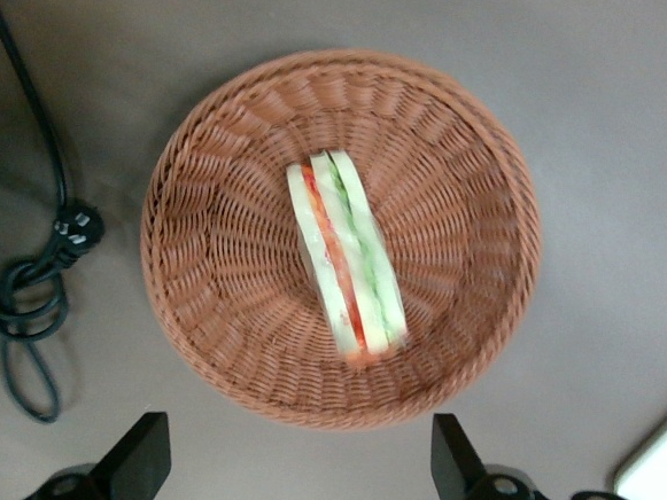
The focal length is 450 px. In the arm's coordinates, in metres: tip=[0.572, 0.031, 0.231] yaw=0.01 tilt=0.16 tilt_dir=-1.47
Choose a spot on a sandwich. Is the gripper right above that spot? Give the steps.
Sandwich: pixel (346, 272)
Spot straight below the gripper: (314, 283)
Gap right in the picture ≈ 0.021 m
Gap up in the picture ≈ 0.014 m
Picture right, in the arm's axes = (cos(yaw), sin(yaw)) = (cos(0.01), sin(0.01)) = (1.000, 0.010)
Picture up, in the arm's axes = (-sin(yaw), cos(yaw)) = (-0.010, 1.000)
Move = gap right × picture right + gap up × picture up = 0.021 × (1.000, 0.010) + 0.014 × (-0.010, 1.000) = (0.021, 0.014) m
New position = tip + move = (0.572, 0.031) + (0.021, 0.014) = (0.593, 0.045) m
Length of the move = √(0.021² + 0.014²) = 0.025 m
Lined up (within 0.02 m)? 0.025 ≥ 0.02, so no
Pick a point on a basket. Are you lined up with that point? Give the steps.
Basket: pixel (209, 294)
Spot straight below the gripper: (314, 283)
Gap right in the picture ≈ -0.089 m
Gap up in the picture ≈ -0.030 m
Picture right, in the arm's axes = (cos(yaw), sin(yaw)) = (cos(0.01), sin(0.01)) = (1.000, 0.010)
Picture up, in the arm's axes = (-sin(yaw), cos(yaw)) = (-0.010, 1.000)
Move = gap right × picture right + gap up × picture up = -0.089 × (1.000, 0.010) + (-0.030) × (-0.010, 1.000) = (-0.089, -0.031) m
New position = tip + move = (0.572, 0.031) + (-0.089, -0.031) = (0.483, 0.000) m
Length of the move = √((-0.089)² + (-0.031)²) = 0.094 m
Lined up (within 0.02 m)? 0.094 ≥ 0.02, so no
